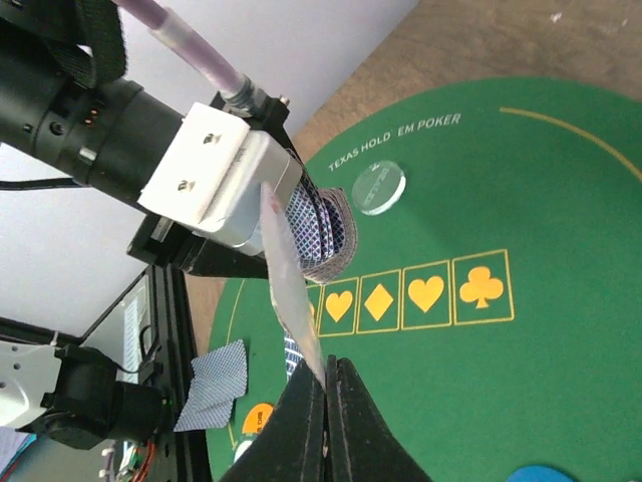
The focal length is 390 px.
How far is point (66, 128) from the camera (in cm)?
17.7
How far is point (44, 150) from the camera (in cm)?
18.1
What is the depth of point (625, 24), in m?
0.32
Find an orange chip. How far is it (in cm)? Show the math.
Location: (253, 419)
Opposite edges: (249, 433), (265, 404)
Span in the image = √((265 − 249)² + (433 − 404)²) = 33 px
Physical span ≈ 3.2 cm
Distance = focal length × physical span ÷ span in the image = 390 × 3.2 ÷ 33 = 37.8 cm
